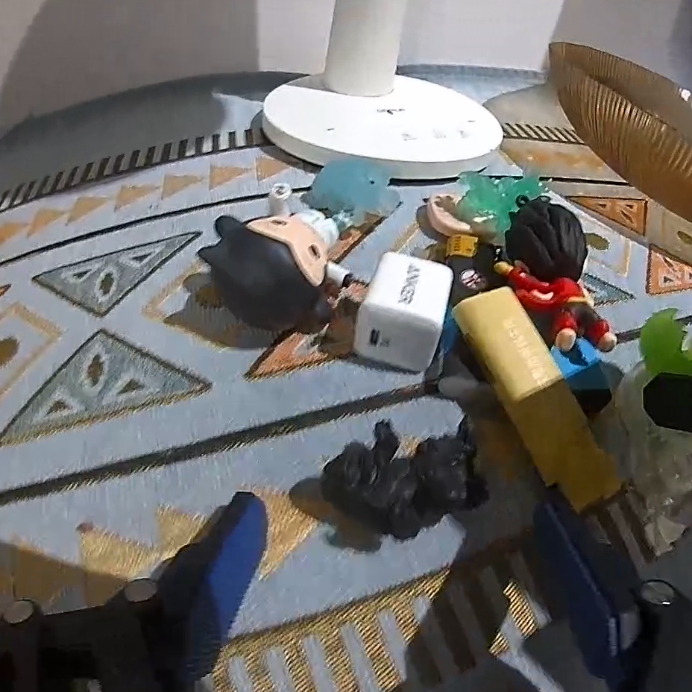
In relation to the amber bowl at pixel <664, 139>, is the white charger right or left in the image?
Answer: left
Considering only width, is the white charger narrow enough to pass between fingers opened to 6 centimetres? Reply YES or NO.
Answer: YES
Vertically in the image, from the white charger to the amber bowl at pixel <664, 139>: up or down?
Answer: up
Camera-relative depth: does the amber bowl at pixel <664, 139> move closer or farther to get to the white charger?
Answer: closer
